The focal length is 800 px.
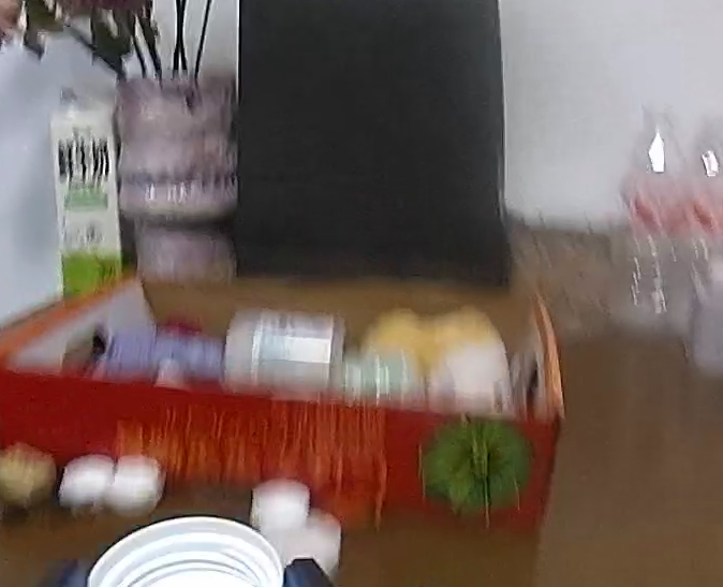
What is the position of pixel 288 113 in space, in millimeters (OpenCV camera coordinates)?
(-65, -172, 749)

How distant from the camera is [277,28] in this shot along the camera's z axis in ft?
2.41

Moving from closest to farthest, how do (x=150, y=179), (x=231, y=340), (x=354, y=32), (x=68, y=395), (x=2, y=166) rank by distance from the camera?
(x=68, y=395) < (x=231, y=340) < (x=354, y=32) < (x=150, y=179) < (x=2, y=166)

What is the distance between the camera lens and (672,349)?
2.378ft

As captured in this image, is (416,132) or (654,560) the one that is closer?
(654,560)

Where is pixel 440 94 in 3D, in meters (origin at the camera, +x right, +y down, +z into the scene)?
(0.076, -0.179, 0.709)

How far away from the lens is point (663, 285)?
0.76m

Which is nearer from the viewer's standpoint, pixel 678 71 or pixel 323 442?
pixel 323 442

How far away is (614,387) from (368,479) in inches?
11.56

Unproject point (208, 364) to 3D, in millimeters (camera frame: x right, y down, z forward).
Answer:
(-111, 51, 573)

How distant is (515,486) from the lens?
399 mm

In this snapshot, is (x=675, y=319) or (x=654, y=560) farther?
(x=675, y=319)

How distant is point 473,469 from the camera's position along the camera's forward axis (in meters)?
0.40

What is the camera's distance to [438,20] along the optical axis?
69.5 centimetres

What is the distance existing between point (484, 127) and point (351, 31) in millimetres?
149

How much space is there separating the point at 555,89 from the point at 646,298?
22.5 centimetres

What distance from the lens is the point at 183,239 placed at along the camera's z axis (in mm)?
808

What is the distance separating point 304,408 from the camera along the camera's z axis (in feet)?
1.33

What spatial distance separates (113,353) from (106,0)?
0.33 metres

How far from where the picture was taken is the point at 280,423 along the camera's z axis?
40.9 cm

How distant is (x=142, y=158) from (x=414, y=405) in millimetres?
499

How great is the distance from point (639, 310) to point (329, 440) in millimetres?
476

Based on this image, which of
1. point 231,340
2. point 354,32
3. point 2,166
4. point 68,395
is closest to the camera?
point 68,395
